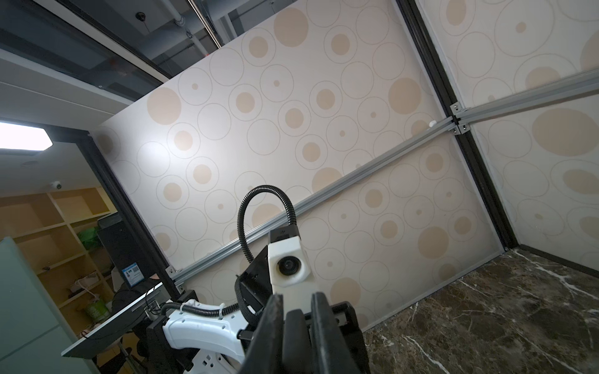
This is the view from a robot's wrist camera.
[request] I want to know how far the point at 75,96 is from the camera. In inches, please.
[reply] 74.5 inches.
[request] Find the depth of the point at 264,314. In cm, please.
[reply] 7.7 centimetres.
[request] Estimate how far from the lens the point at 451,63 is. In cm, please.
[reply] 60.5 centimetres.
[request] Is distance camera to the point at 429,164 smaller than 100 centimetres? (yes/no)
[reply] Yes.
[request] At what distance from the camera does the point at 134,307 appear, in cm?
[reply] 76.9 centimetres.
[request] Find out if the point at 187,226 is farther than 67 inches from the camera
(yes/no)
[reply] No.
